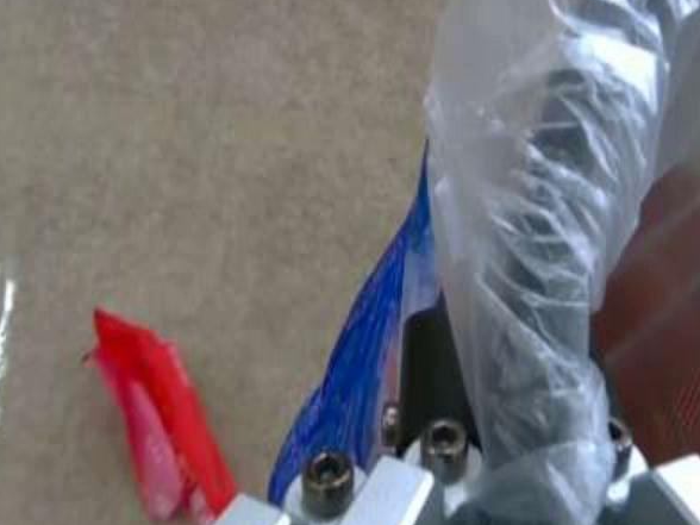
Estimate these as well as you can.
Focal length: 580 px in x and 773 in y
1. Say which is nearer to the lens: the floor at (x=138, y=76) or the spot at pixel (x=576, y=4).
spot at pixel (x=576, y=4)
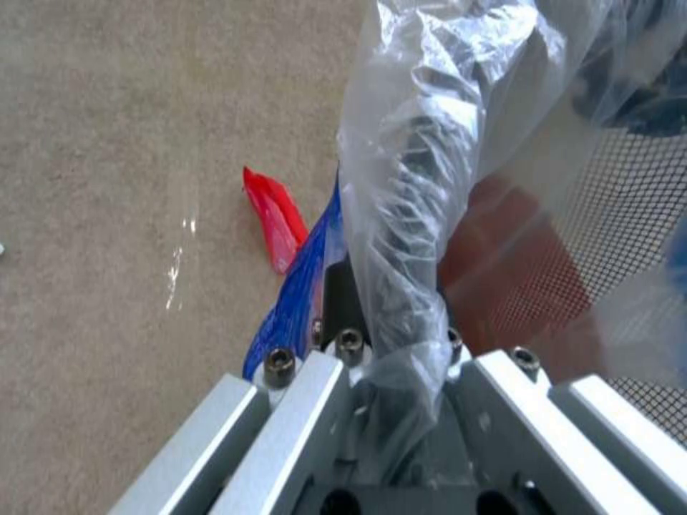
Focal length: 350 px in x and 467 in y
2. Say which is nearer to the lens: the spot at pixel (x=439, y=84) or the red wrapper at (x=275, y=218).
spot at pixel (x=439, y=84)
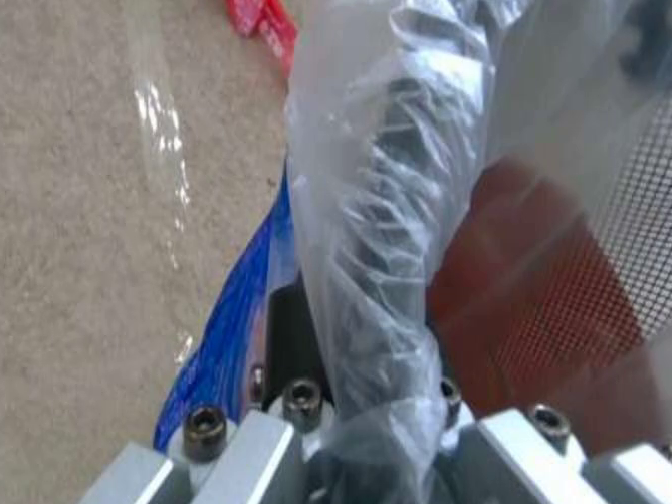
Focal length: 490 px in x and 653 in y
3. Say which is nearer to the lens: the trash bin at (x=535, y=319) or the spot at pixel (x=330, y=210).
spot at pixel (x=330, y=210)
